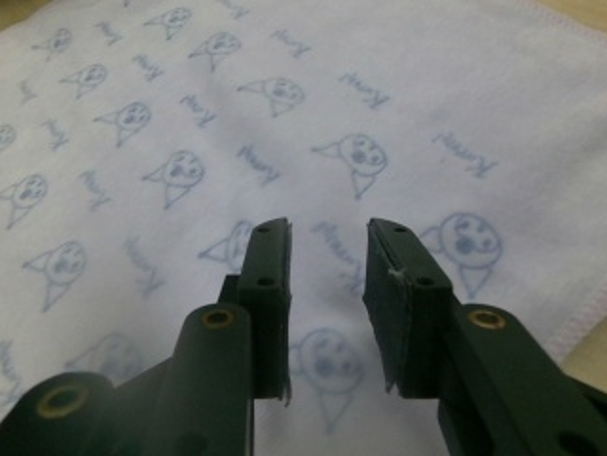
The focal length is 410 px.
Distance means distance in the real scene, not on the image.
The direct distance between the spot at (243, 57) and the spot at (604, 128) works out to 6.8 inches.
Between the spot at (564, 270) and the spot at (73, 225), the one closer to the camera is the spot at (564, 270).
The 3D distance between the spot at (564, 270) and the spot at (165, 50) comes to 9.3 inches.
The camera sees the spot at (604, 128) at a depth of 6.2 inches.
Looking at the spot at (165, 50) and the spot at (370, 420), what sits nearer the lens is the spot at (370, 420).
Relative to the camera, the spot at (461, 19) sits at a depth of 8.1 inches.
